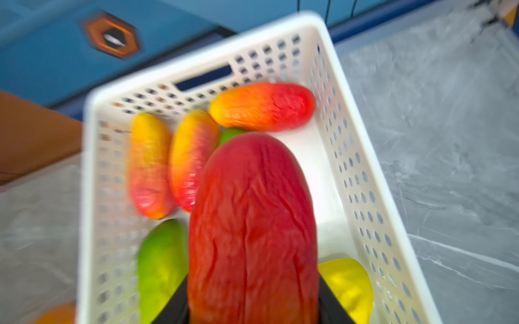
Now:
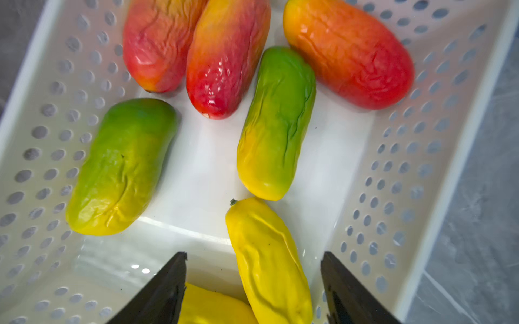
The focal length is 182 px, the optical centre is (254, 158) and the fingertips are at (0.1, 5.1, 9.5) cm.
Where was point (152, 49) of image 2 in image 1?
[149, 192]
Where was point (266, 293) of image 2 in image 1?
out of view
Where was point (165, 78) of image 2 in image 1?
[166, 203]
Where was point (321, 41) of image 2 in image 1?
[242, 115]
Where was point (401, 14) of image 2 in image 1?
[277, 66]
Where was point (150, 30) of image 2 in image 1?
[143, 182]
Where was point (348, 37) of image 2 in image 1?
[253, 104]
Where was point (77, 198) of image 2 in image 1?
out of view
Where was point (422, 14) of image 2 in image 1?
[288, 58]
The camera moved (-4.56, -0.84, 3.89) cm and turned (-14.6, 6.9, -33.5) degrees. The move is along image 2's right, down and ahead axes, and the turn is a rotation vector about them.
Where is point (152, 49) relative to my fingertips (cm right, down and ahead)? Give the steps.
Same point in image 1: (149, 192)
Lens distortion: small
Without the rotation = (149, 192) rotated by (14.6, -6.9, 33.5) degrees = (127, 71)
Disparity in x = 127 - 152 = -25 px
Pixels from centre = 127 - 254 = -127 px
Depth = (focal length * move right - pixels from centre * move ahead) / disparity = (182 * (-4.56) - (-127) * 3.89) / (-25) = (-829.92 - (-494.03)) / (-25) = -335.89 / (-25) = 13.4 cm
Right of the camera: about -7.5 cm
Down from the camera: about -7.5 cm
Offset = (right, down, depth) - fingertips = (-7.5, -7.5, 13.4) - (0.1, 5.1, 9.5) = (-7.6, -12.6, 3.9) cm
Between the fingers? no
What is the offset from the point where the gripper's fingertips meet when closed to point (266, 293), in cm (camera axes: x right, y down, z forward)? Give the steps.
Same point in image 1: out of view, so can't triangulate
Depth by eye: about 14.7 cm
Right of the camera: about 1.0 cm
Down from the camera: about 10.2 cm
Offset = (right, down, depth) - fingertips = (1.0, 10.2, 14.7) - (0.1, 5.1, 9.5) = (0.9, 5.1, 5.2) cm
Between the fingers? no
